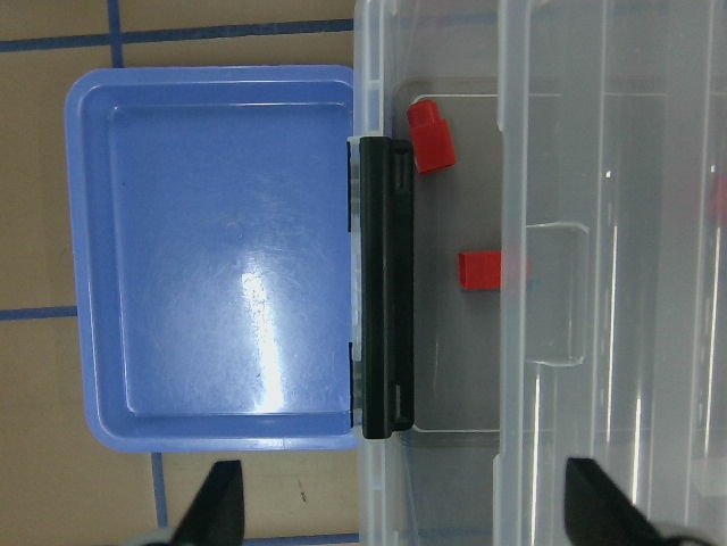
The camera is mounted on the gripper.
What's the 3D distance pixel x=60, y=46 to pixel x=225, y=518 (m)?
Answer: They're about 0.487 meters apart.
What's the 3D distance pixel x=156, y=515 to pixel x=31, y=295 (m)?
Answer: They're about 0.239 meters apart.
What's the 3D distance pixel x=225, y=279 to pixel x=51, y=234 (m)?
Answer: They're about 0.163 meters apart.
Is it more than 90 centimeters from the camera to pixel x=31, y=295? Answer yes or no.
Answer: no
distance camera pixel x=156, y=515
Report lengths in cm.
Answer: Roughly 50.5 centimeters from the viewpoint.
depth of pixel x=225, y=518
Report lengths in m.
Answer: Pixel x=225, y=518 sits about 0.126 meters away.
